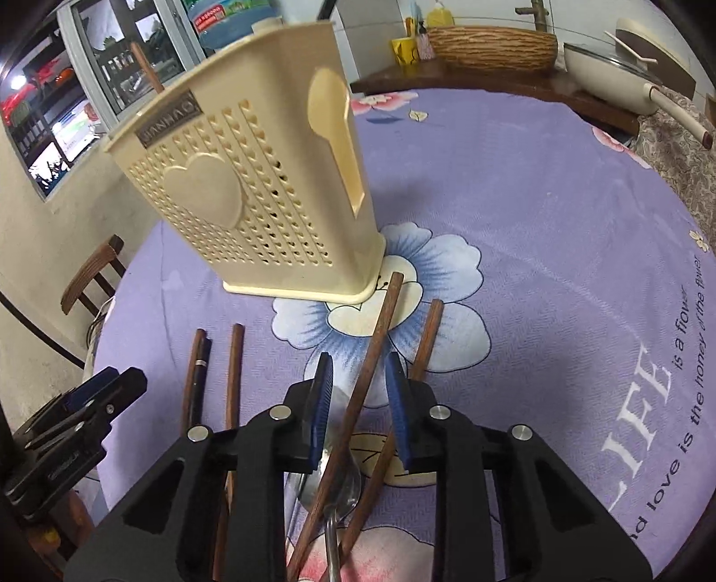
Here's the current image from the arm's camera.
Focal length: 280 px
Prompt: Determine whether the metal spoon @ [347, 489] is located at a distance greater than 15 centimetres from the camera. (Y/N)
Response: N.

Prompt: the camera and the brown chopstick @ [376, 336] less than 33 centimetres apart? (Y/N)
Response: Y.

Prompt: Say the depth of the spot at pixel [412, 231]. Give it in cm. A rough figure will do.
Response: Approximately 20 centimetres.

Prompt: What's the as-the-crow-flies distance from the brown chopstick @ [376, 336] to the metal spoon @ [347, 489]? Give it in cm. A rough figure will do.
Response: Estimated: 8 centimetres.

